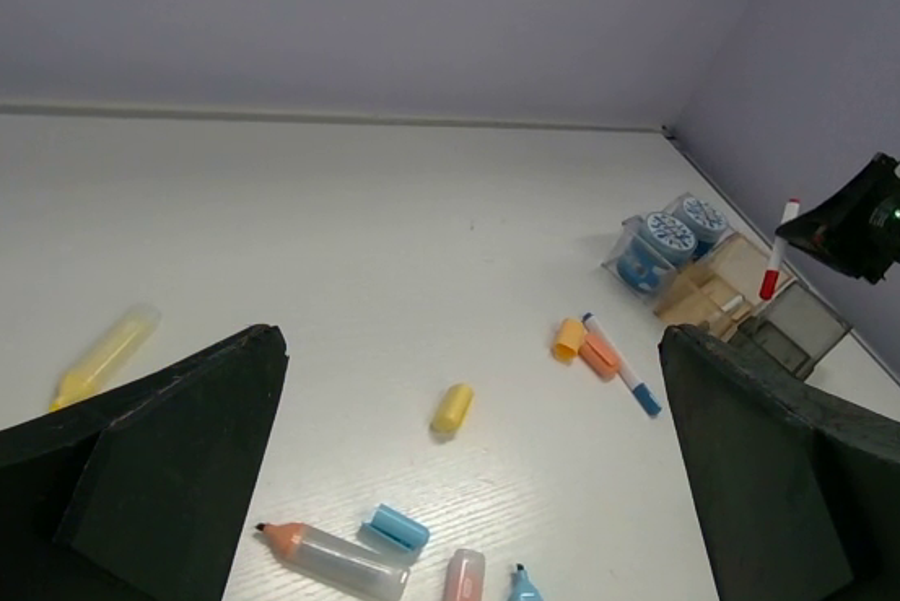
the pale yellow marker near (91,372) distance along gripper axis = 13.4 cm
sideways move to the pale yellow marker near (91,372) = left by 26.9 cm
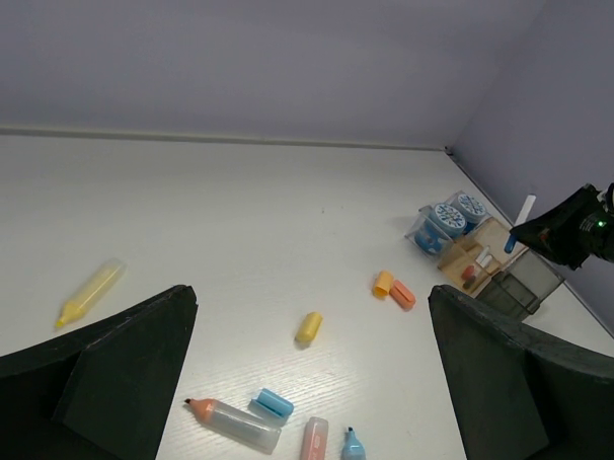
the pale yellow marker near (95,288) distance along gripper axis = 16.3 cm
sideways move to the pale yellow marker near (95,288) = left by 25.3 cm
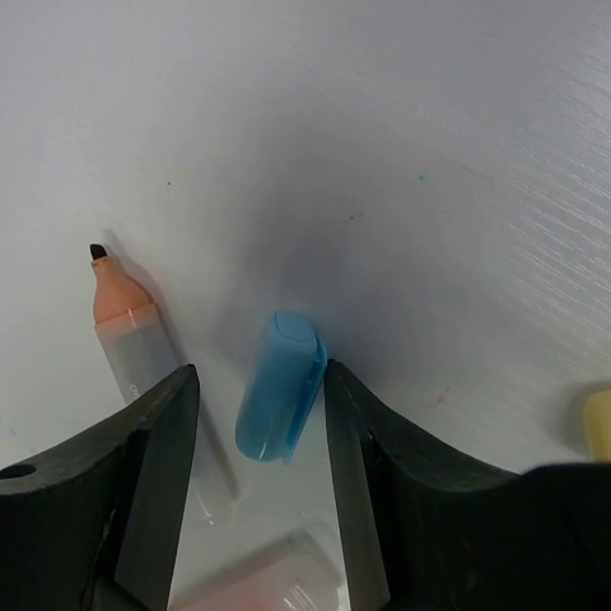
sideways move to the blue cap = right by 0.6 cm
